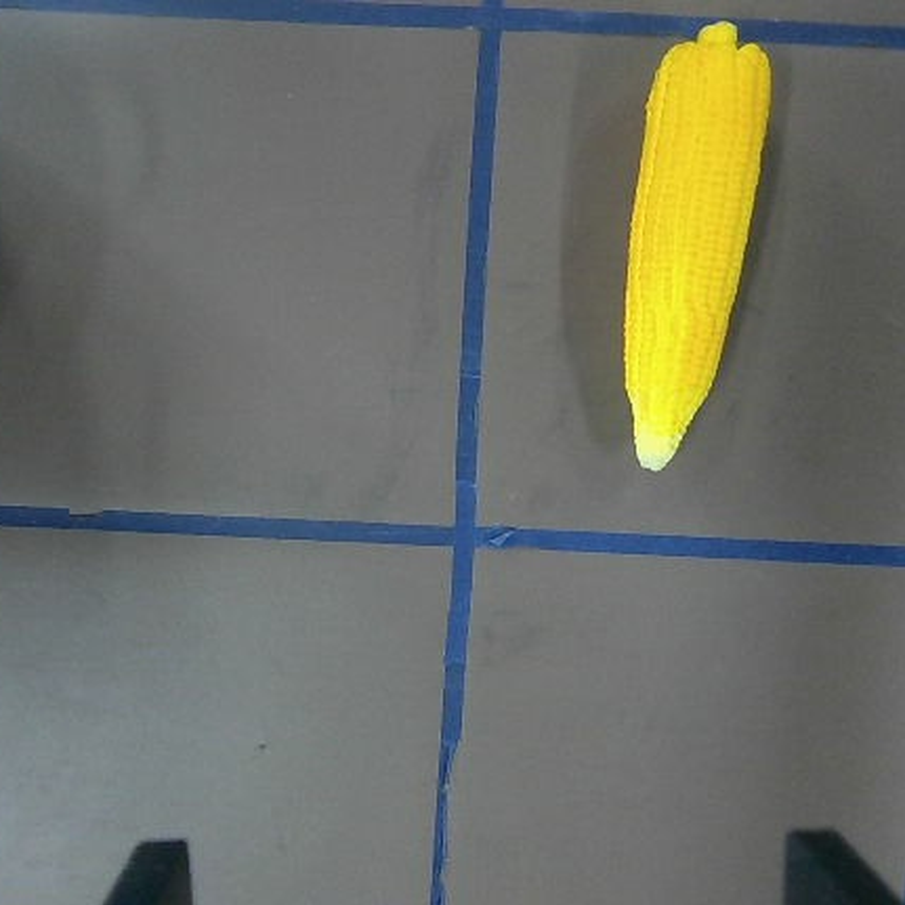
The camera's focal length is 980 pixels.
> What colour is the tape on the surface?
The tape is blue.
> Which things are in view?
Corn, tape lines, grey surface, gripper tips
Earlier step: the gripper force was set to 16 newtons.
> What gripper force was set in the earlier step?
The gripper force was set to 16 newtons.
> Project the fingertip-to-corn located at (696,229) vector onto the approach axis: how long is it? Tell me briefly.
0.260 m along the approach axis.
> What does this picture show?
A toy-like ear of corn lies on a grey surface marked into sections with blue tape, with dark gripper tips at the bottom edge.
